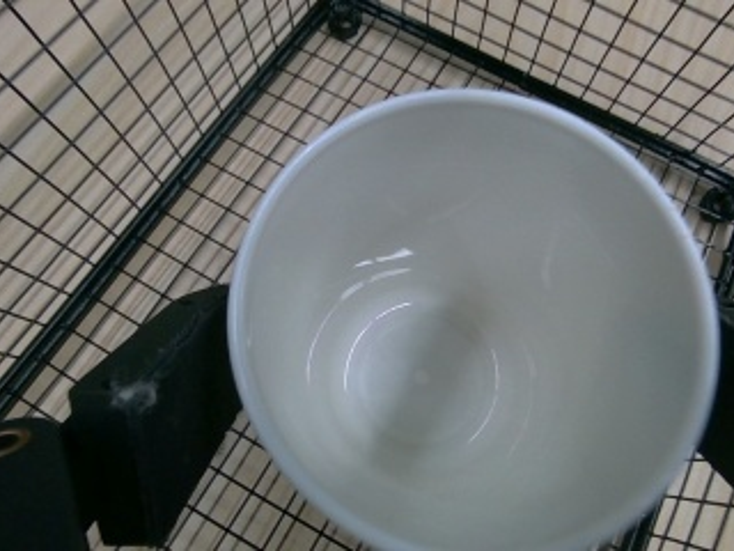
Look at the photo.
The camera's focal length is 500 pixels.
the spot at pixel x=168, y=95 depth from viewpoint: 218 mm.
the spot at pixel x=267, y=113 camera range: 213 mm.
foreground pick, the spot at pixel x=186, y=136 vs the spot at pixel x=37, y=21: The spot at pixel x=186, y=136.
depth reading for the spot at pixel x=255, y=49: 223 mm.
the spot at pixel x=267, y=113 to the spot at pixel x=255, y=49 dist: 34 mm.
